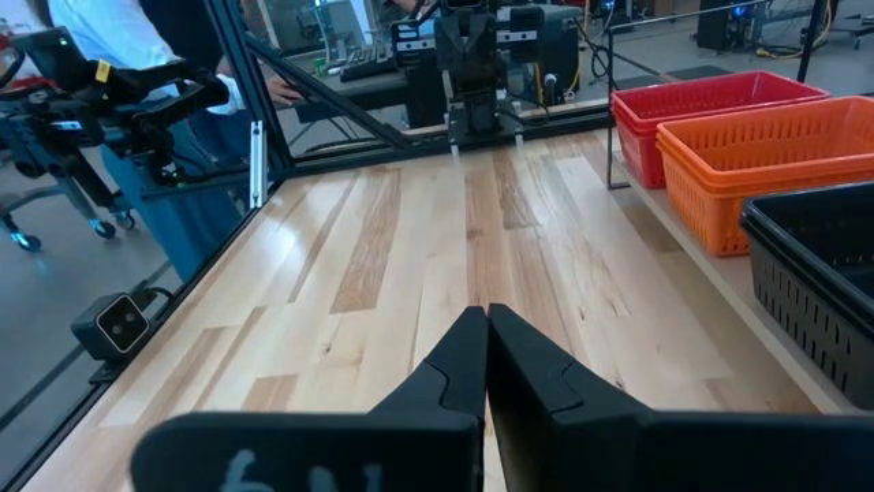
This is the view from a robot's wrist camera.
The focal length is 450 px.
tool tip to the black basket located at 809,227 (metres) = 0.254
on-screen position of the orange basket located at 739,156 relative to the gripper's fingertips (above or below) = above
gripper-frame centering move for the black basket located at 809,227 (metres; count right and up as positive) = 0.204, -0.022
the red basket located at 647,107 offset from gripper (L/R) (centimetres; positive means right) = 20.1
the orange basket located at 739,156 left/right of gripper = right
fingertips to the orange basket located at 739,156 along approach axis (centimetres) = 27.4
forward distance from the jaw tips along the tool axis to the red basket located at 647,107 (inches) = 15.1
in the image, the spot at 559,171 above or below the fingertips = above
